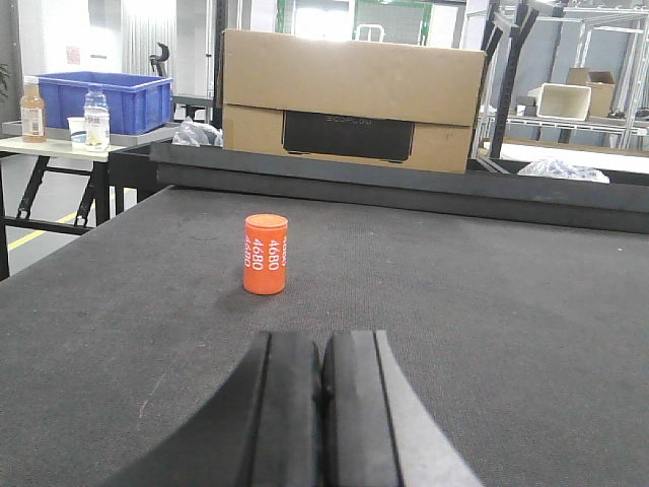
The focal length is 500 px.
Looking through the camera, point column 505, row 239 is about 794 mm away.
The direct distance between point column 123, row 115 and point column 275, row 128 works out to 707 mm.
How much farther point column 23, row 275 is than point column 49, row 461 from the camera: 242 mm.
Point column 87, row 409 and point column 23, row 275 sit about 260 mm from each other.
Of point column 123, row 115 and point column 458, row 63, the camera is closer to point column 458, row 63.
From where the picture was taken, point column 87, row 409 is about 341 mm away.
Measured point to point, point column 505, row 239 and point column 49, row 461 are 685 mm apart.
